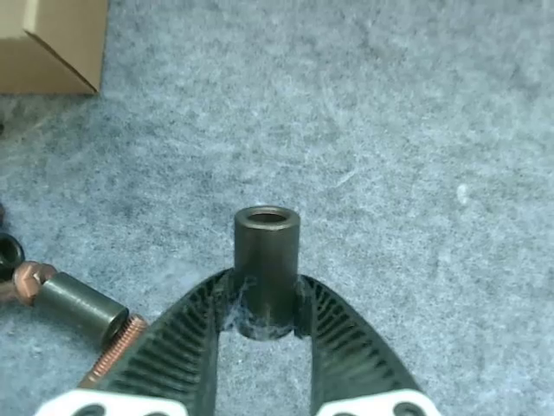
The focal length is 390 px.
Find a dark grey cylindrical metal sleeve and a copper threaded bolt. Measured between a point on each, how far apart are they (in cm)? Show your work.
Dark grey cylindrical metal sleeve: at (99, 316), depth ≈ 16.0 cm
Copper threaded bolt: at (135, 325), depth ≈ 16.9 cm
Difference across the image ≈ 1.3 cm
Depth difference = 16.9 - 16.0 = 0.9 cm
Distance = √(difference across the image² + depth difference²) = √(1.3² + 0.9²) = 1.6 cm
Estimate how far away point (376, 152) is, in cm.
18.1
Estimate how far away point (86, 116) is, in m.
0.188
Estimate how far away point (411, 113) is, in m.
0.184
